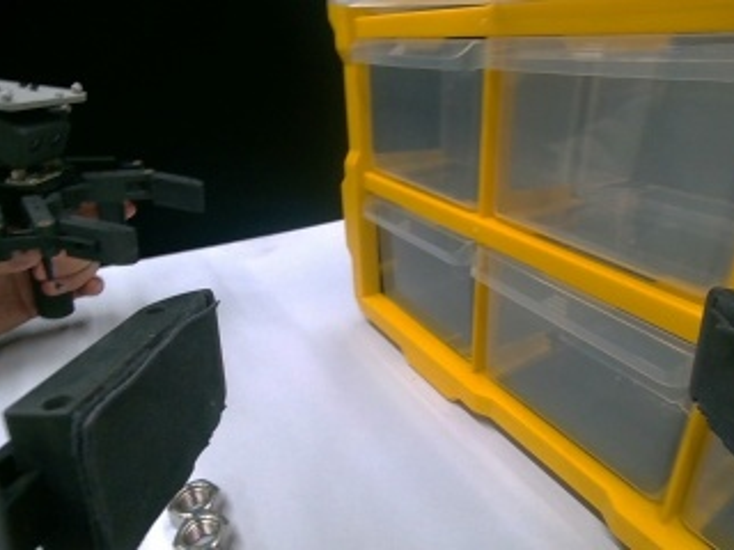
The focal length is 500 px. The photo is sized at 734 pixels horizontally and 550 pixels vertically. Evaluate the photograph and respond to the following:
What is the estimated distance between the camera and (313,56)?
0.763 metres

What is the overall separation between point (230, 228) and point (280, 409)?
0.521 m

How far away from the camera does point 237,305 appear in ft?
1.430

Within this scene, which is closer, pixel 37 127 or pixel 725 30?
pixel 725 30

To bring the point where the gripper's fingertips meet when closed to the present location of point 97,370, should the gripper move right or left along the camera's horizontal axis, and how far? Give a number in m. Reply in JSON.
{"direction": "left", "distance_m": 0.054}

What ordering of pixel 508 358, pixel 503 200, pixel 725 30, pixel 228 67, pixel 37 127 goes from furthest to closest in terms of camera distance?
pixel 228 67, pixel 37 127, pixel 508 358, pixel 503 200, pixel 725 30

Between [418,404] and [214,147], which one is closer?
[418,404]

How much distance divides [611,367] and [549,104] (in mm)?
112

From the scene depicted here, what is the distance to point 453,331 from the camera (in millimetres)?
305

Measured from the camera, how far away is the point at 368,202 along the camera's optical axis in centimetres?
34.2

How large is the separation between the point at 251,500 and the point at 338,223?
0.401 m

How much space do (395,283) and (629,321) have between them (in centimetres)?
20.0

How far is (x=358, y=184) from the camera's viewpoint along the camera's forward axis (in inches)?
13.57

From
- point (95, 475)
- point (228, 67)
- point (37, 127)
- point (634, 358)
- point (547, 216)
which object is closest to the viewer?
point (95, 475)

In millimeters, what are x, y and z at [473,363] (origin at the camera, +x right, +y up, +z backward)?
(62, -51, -285)

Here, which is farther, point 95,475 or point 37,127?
point 37,127

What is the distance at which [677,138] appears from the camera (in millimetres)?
154

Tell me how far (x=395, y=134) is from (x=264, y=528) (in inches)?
8.91

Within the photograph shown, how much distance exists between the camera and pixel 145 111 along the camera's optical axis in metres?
0.695

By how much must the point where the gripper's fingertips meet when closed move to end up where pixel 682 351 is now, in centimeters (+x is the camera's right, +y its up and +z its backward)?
(8.8, -1.9, -4.8)

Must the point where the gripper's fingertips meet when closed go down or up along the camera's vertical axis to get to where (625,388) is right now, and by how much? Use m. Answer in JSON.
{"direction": "down", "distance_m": 0.041}

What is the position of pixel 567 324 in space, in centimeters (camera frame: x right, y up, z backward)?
(8.3, -2.0, -19.9)

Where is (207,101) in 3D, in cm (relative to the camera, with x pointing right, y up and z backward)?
(-22.2, 24.4, -72.2)

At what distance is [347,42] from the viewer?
12.18 inches

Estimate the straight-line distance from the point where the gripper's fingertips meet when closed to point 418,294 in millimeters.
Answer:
223

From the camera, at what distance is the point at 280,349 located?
37.1cm

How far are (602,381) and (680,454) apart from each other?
0.133 feet
